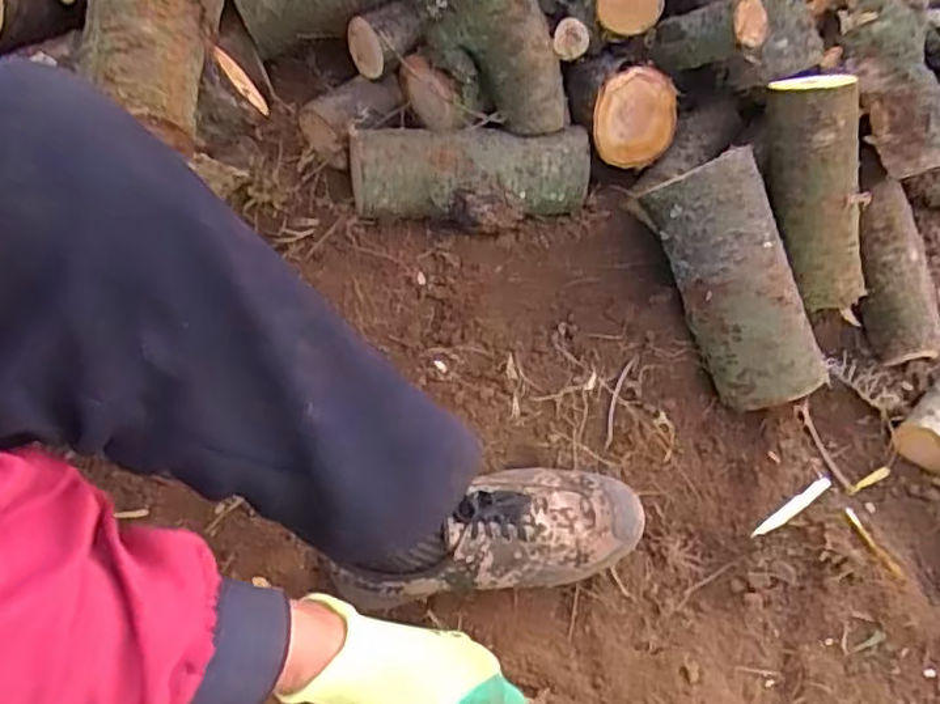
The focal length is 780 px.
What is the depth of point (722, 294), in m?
0.747
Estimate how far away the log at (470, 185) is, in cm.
84.8
